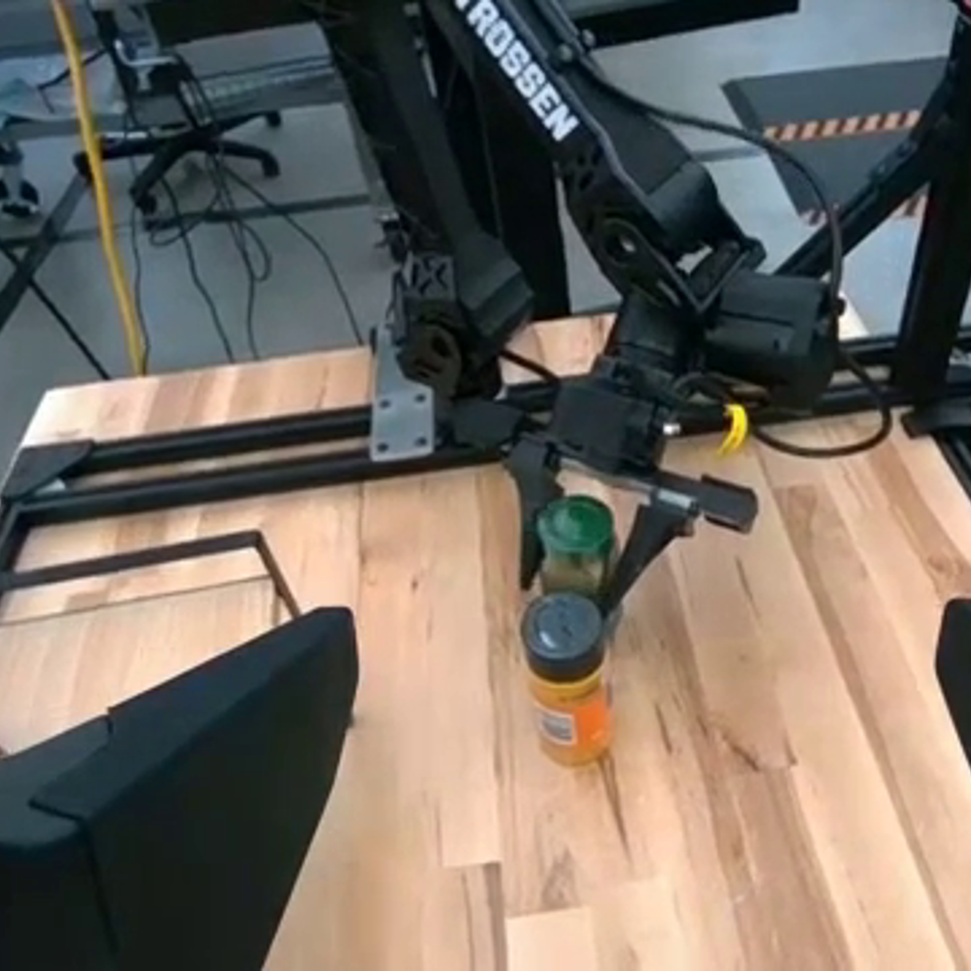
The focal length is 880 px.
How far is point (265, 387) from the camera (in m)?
0.801
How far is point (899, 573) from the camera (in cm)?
60.7
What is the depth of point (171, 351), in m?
2.124
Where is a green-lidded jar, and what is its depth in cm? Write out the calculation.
Pixel: (575, 524)
Edges: (543, 548), (613, 548)
Apparent size = 613 − 543 = 70 px
Actual size ≈ 4.1 cm
Distance = focal length × actual size ÷ apparent size = 880 × 4.1 ÷ 70 = 51.5 cm
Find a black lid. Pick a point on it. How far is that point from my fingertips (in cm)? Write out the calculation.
Where the fingertips would meet: at (659, 647), depth ≈ 11.0 cm
Black lid: at (562, 629), depth ≈ 45.7 cm
Ahead = object depth − fingertip depth = 45.7 − 11.0 = 34.7 cm
Right of the fingertips ≈ -1.9 cm
Down from the fingertips ≈ 5.1 cm
Straight-line distance = √(ahead² + right² + down²) = √(34.7² + (-1.9)² + 5.1²) = 35.1 cm
